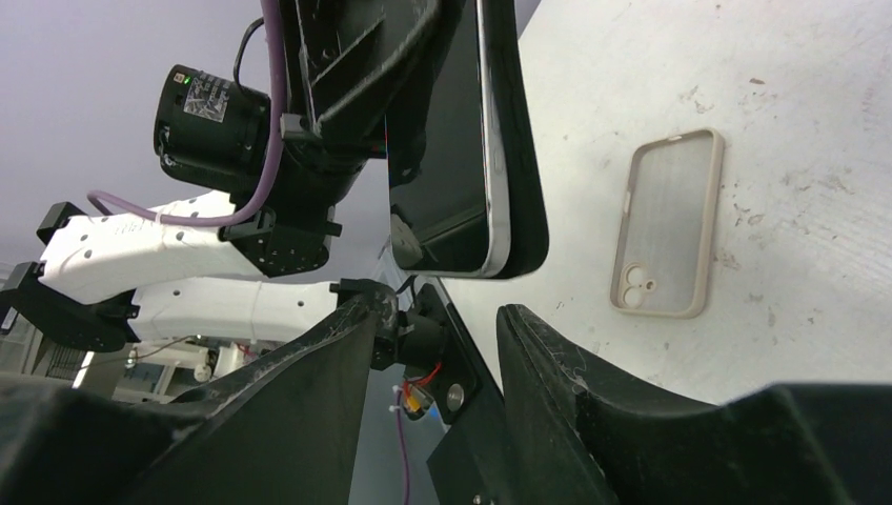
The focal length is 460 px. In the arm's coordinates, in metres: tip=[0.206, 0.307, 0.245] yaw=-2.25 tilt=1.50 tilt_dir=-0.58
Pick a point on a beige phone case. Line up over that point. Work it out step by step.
Beige phone case: at (661, 267)
Spot straight below the gripper: (774, 411)
Offset right in the picture ≈ -0.039 m
Offset up in the picture ≈ 0.117 m
Picture right, in the arm's axes = (cos(yaw), sin(yaw)) = (cos(-2.25), sin(-2.25)) = (-0.628, -0.778)
Picture up, in the arm's axes = (-sin(yaw), cos(yaw)) = (0.778, -0.628)
Move = offset right * picture right + offset up * picture up = -0.039 * (-0.628, -0.778) + 0.117 * (0.778, -0.628) = (0.116, -0.043) m
New position = tip + move = (0.206, 0.307) + (0.116, -0.043) = (0.322, 0.264) m
Distance to move = sqrt(0.116^2 + (-0.043)^2) = 0.124 m
Lined up to begin with (within 0.02 m)? 0.124 >= 0.02, so no
